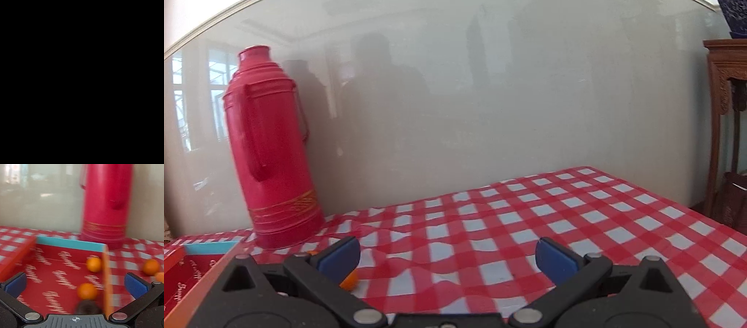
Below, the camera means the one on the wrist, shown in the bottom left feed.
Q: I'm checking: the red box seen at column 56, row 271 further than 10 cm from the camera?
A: yes
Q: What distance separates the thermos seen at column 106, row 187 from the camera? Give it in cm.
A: 36.0
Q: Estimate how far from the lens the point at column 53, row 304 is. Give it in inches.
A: 9.0
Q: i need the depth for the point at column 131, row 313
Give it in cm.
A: 6.5
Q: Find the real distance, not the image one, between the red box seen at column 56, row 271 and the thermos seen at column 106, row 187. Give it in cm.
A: 24.0
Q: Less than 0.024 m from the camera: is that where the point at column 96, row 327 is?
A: no
